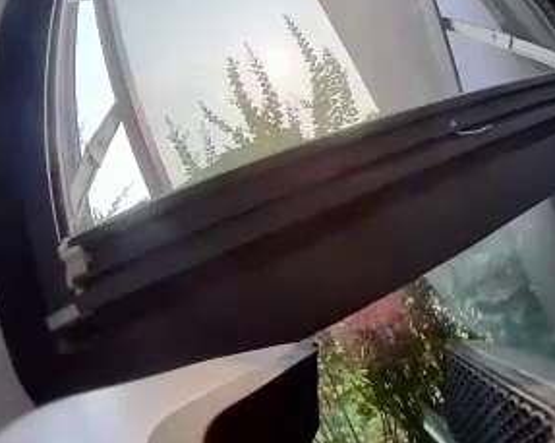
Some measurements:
Is the camera more than 9.3 cm away from point [399, 128]? (yes/no) Yes
How much distance separates the camera from point [126, 178]? Measure in cm. Point [126, 178] sits 50.2 cm from the camera.
Could you check if point [410, 209] is closer to the camera than 50 cm? (yes/no) Yes
closest to cam between point [256, 47] and point [234, 291]? In this photo, of point [256, 47] and point [234, 291], the one closer to the camera is point [234, 291].
in the picture how much farther away point [424, 64] is than point [519, 149]
Measure in cm. Along the optical axis, point [424, 64] lies beyond point [519, 149] by 36.3 cm.
Quick check: how far is point [519, 149] from point [256, 47]? Measure in cm. Going straight from point [519, 149] to point [256, 47] covers 50.2 cm.
